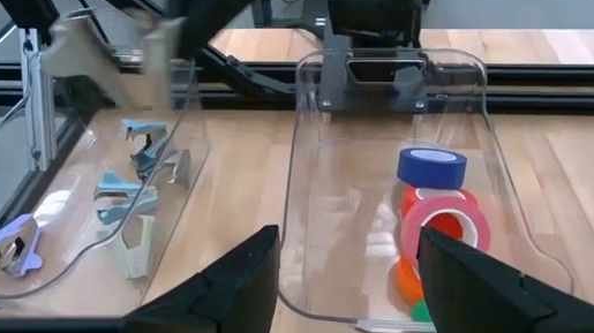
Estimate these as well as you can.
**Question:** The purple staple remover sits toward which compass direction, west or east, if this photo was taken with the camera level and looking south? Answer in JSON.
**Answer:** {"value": "east"}

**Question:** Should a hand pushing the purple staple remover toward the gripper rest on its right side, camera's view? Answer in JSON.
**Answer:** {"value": "no"}

